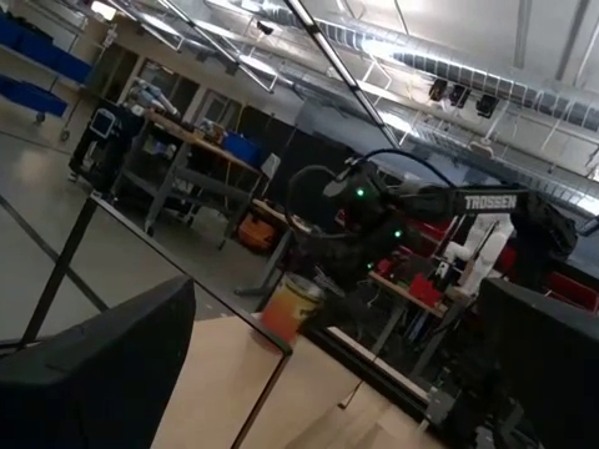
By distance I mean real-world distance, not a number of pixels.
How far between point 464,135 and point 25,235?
157.71 inches

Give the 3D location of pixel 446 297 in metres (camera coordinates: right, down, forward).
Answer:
(1.038, 0.517, 2.829)

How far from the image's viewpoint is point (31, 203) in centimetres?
298.0

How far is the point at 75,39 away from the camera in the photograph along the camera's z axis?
4045 mm

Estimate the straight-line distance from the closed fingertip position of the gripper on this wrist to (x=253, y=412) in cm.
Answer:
17.0

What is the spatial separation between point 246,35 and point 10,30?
2.17 m

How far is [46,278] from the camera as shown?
2.15 m

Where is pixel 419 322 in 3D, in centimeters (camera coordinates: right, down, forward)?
(99.5, 80.9, 330.5)

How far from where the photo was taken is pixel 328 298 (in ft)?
1.80

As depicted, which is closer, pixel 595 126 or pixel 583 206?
pixel 595 126

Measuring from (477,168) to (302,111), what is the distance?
6.747ft

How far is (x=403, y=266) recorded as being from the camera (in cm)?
324.9

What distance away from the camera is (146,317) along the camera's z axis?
0.08 m

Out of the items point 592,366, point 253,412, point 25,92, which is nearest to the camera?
point 592,366

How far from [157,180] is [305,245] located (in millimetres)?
3605

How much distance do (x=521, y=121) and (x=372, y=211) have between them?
13.207 feet

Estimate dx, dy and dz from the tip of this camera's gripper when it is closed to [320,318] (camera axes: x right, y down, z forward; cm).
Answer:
(1.6, 10.9, 44.4)

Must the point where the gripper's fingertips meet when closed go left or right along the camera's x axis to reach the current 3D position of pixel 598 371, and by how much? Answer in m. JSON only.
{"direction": "right", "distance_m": 0.039}

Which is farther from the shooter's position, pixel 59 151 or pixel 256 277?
pixel 59 151

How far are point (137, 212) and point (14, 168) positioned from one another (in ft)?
3.46

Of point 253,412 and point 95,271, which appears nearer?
point 253,412

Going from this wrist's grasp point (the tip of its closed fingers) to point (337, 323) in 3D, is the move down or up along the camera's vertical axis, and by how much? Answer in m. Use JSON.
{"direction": "down", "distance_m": 0.117}

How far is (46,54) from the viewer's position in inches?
136.15

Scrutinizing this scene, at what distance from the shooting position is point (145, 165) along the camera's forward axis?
388.7 centimetres

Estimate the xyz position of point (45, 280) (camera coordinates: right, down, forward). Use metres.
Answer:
(-1.337, 0.293, 2.135)

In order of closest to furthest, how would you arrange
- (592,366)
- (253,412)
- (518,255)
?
(592,366) < (253,412) < (518,255)

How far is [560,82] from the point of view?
294.1 centimetres
